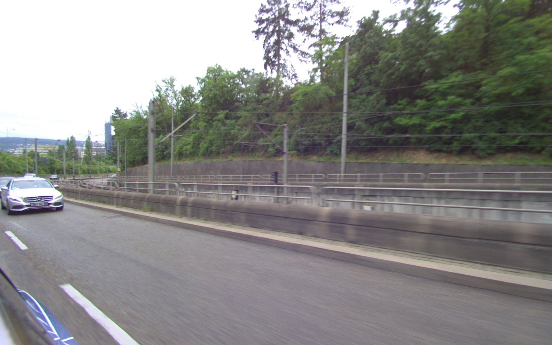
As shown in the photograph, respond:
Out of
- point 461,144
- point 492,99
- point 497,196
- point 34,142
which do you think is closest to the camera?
point 497,196

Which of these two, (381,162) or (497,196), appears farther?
(381,162)

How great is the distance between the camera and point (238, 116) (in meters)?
38.1

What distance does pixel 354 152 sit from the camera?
25.8 metres

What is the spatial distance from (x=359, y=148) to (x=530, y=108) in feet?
37.2

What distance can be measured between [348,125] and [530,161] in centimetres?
1304

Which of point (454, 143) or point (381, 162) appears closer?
point (454, 143)

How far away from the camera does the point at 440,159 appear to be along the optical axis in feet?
67.9

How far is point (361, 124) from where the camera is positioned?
2351 cm

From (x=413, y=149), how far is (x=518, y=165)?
22.4ft

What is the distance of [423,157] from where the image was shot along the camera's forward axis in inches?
848

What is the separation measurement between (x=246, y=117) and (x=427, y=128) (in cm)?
2279

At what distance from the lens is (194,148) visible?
4472cm

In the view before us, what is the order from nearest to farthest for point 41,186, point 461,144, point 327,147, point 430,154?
point 41,186 → point 461,144 → point 430,154 → point 327,147

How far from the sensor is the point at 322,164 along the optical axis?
1004 inches

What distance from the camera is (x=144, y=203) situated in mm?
10561

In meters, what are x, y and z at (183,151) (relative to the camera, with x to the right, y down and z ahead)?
(-14.68, -3.28, 47.87)

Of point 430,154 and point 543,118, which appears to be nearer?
point 543,118

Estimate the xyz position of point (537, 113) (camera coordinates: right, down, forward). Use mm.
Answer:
(16354, -3503, 17666)

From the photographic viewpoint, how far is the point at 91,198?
1466 centimetres

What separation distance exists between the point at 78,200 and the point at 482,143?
2478cm

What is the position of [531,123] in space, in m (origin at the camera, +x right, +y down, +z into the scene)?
(16.48, -2.96, 18.20)

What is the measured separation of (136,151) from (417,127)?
60685mm
